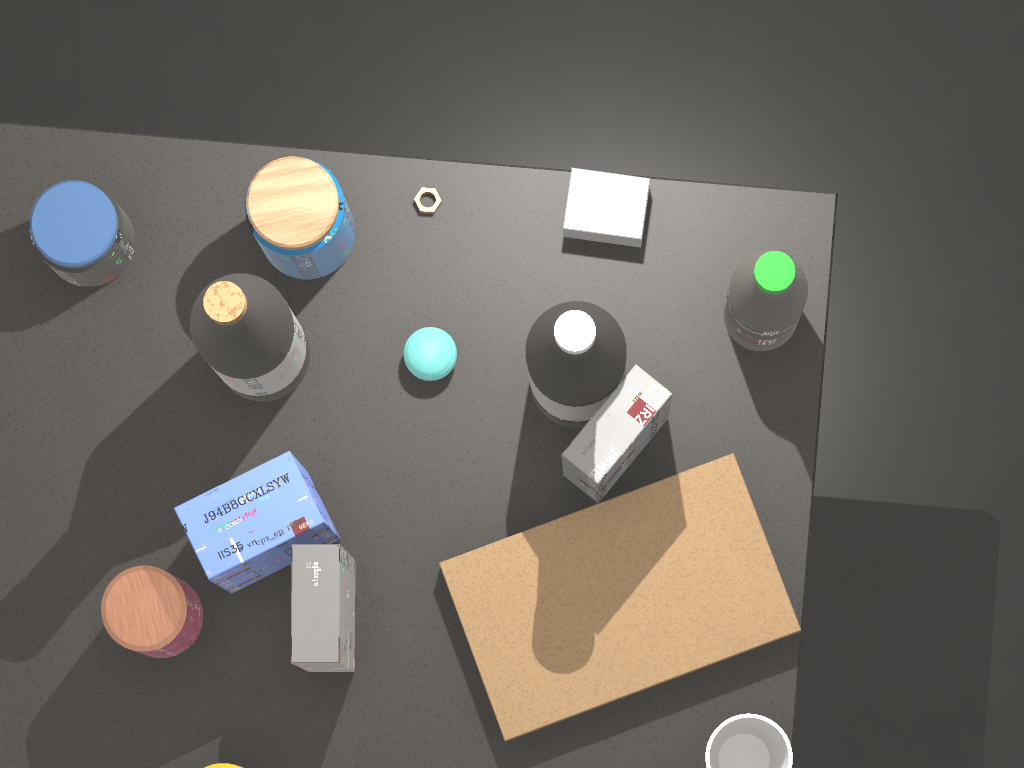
[request] How far off is the jar seen at (82, 233) from whoever took this picture? A rough figure will do.
[reply] The camera is 9 ft from the jar seen at (82, 233).
[request] the depth at the bottle seen at (765, 300)? A rough figure will do.
[reply] It's 9 ft away.
[request] Next, the distance between the spot at (742, 38) and the jar seen at (82, 233). A rough figure will do.
[reply] The distance is about 4 ft.
[request] Quick one: the box seen at (606, 207) nearer the lens than the spot at (742, 38)? Write 1 for yes and 0 for no.
[reply] 1
[request] Which of the spot at (798, 701) and the spot at (694, 668) is the camera farther from?
[reply] The spot at (798, 701) is more distant.
[request] Tell me the distance from the camera to the spot at (302, 162). A rough figure will do.
[reply] 9 ft.
